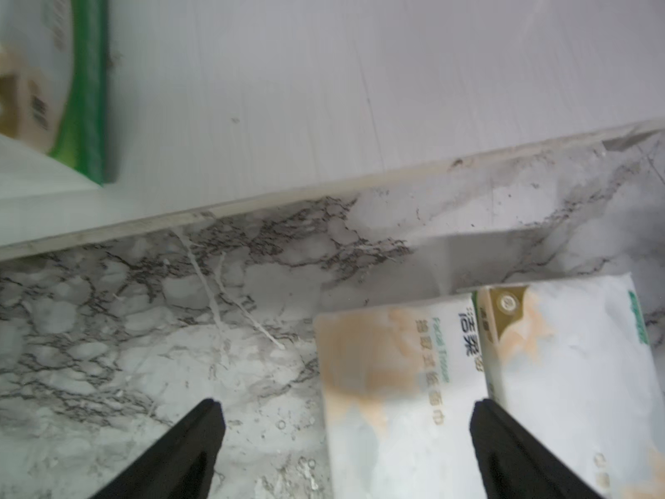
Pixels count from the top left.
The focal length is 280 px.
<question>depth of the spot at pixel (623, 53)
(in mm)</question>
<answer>151 mm.</answer>
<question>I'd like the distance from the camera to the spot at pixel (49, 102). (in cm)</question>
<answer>11.8 cm.</answer>
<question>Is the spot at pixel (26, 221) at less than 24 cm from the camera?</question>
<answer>Yes.</answer>
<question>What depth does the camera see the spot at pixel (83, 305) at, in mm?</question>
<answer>194 mm.</answer>
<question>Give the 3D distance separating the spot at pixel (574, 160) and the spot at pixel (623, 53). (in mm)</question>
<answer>75 mm.</answer>
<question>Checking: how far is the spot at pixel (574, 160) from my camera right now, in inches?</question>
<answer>8.3 in.</answer>
